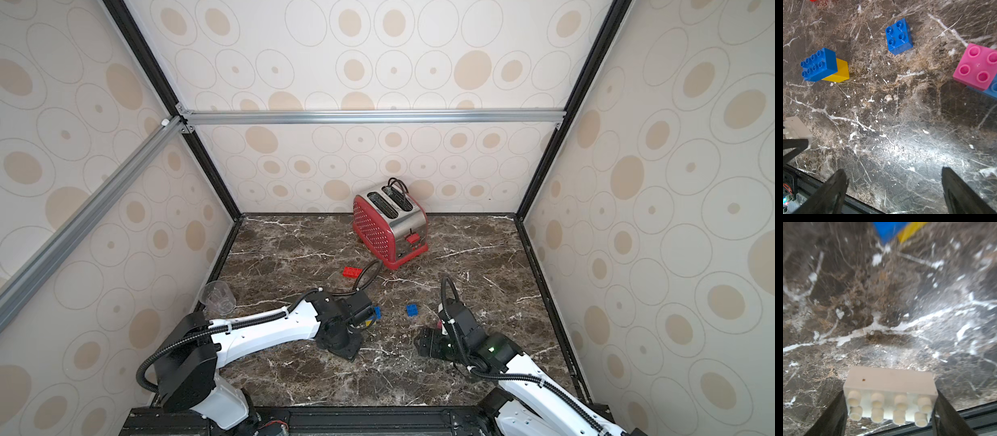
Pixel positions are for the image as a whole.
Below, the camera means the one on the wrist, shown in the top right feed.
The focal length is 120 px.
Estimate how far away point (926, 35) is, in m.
0.168
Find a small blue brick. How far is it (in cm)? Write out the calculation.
Location: (898, 36)
Endpoints: (887, 42), (910, 32)
Apparent span = √((910 − 887)² + (42 − 32)²) = 25 px
Actual span ≈ 3.4 cm
Depth = focal length × actual span / apparent span = 120 × 3.4 / 25 = 16.3 cm
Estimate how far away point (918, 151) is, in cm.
17.9
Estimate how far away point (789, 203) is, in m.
0.365
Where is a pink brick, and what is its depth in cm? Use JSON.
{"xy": [980, 65], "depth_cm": 11.0}
